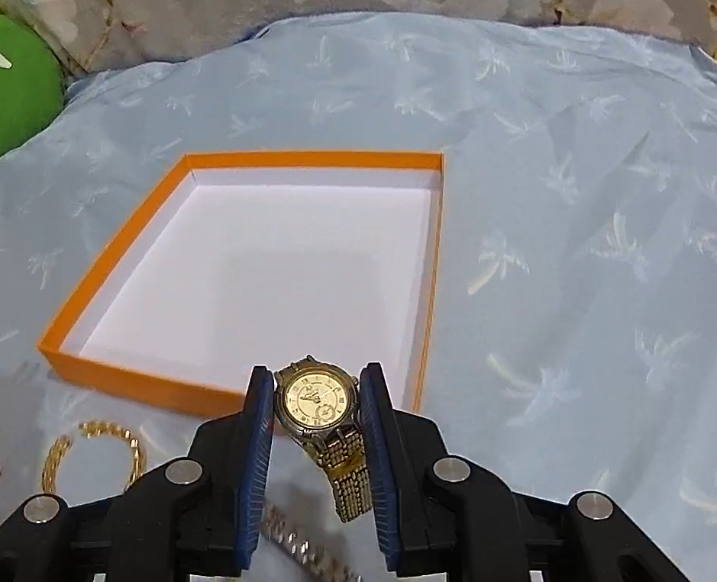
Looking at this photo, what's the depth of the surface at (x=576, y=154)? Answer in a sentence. The estimated depth of the surface at (x=576, y=154) from the camera is 0.345 meters.
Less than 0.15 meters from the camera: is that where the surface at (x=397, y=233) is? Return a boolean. false
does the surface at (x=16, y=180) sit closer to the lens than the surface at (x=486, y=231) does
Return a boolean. false
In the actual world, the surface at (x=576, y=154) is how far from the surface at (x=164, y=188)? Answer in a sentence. The surface at (x=576, y=154) and the surface at (x=164, y=188) sit about 0.329 meters from each other.
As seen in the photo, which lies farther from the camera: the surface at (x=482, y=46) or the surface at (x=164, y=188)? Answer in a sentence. As for the surface at (x=482, y=46) and the surface at (x=164, y=188), the farther away is the surface at (x=482, y=46).
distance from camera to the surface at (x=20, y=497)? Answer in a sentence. Measured from the camera, the surface at (x=20, y=497) is 0.185 meters away.
